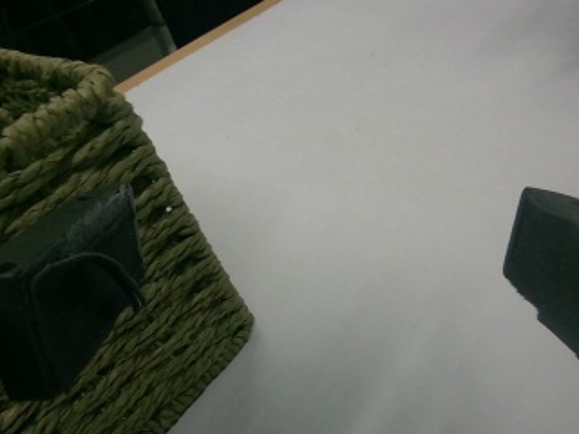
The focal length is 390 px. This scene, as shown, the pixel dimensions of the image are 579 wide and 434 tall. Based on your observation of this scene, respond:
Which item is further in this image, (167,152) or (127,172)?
(167,152)

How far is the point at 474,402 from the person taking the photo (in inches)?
5.27

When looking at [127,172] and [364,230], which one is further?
[364,230]

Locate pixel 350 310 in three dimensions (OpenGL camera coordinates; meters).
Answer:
(0.026, -0.041, -0.171)

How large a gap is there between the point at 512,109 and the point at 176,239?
0.23 metres

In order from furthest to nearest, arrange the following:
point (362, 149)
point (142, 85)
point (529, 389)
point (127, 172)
point (142, 85), point (362, 149), point (529, 389), point (127, 172)

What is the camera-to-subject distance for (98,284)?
2.99 inches

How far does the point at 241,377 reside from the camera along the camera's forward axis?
161 mm

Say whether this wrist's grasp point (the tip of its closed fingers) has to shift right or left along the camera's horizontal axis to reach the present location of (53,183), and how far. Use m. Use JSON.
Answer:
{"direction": "left", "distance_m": 0.069}

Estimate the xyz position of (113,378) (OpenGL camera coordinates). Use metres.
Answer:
(-0.057, -0.053, -0.128)

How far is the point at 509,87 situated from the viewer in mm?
267

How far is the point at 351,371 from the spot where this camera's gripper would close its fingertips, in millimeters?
72

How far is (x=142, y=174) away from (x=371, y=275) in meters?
0.11

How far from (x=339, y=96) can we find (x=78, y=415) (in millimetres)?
271

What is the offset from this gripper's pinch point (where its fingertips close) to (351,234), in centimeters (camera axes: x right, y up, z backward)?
(2.1, -0.7, -9.1)

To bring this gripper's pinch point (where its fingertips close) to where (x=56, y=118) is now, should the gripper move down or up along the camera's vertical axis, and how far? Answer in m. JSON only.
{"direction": "up", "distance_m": 0.025}

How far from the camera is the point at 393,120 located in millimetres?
271

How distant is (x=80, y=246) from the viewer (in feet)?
0.24

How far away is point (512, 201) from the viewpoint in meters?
0.19

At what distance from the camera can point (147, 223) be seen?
0.12 m

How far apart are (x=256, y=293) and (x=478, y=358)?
0.10 meters

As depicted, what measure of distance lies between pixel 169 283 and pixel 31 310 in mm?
72

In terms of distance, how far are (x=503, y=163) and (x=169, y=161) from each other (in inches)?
8.98

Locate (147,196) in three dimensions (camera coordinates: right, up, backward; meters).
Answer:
(-0.042, 0.006, -0.116)

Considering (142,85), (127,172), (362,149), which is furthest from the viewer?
(142,85)

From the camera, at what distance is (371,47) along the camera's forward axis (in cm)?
37.3

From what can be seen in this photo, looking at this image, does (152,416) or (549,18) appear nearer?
(152,416)
